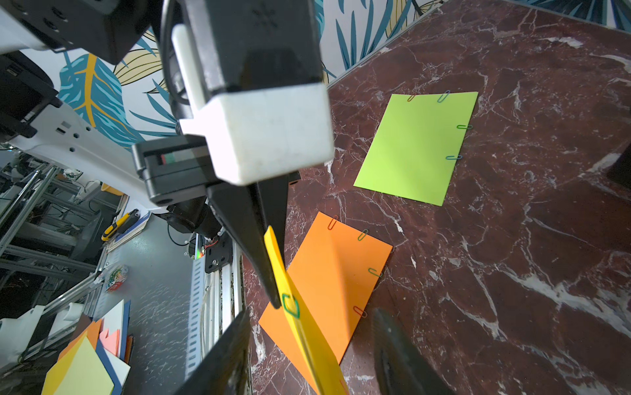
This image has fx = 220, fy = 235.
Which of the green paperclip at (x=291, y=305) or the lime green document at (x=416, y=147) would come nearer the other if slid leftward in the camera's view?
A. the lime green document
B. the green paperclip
A
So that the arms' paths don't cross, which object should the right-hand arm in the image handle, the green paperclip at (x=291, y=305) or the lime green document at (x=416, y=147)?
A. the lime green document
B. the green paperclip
A
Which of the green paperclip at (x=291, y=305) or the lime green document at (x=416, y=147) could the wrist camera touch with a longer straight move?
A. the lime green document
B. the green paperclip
A
